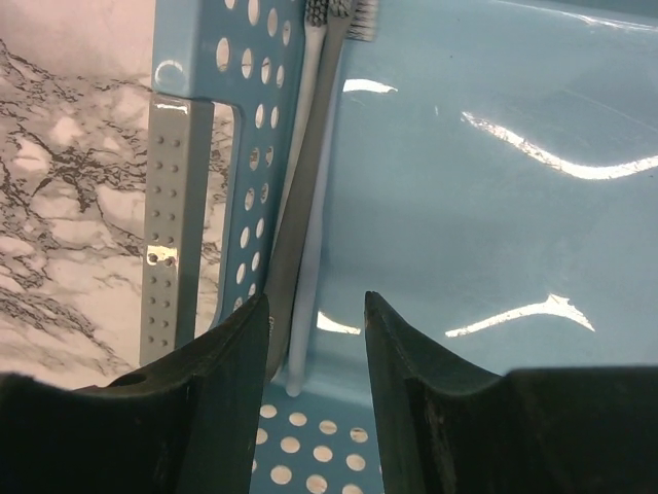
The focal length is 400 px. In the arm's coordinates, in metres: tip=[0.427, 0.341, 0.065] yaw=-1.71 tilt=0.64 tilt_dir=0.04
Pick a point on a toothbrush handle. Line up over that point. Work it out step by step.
Toothbrush handle: pixel (289, 247)
Where the gripper would land: (331, 271)
Error right in the image ≈ -0.016 m
Error up in the image ≈ 0.014 m
Image right, in the arm's axes = (cos(yaw), sin(yaw)) = (cos(-1.71), sin(-1.71)) = (-0.139, -0.990)
Image up, in the arm's axes = (-sin(yaw), cos(yaw)) = (0.990, -0.139)
Move = error right × image right + error up × image up = -0.016 × (-0.139, -0.990) + 0.014 × (0.990, -0.139) = (0.016, 0.014) m
Goal = tip + move = (0.427, 0.341) + (0.016, 0.014) = (0.443, 0.355) m
Distance to move = √(0.016² + 0.014²) = 0.021 m
Already lined up (within 0.02 m)? 0.021 ≥ 0.02, so no
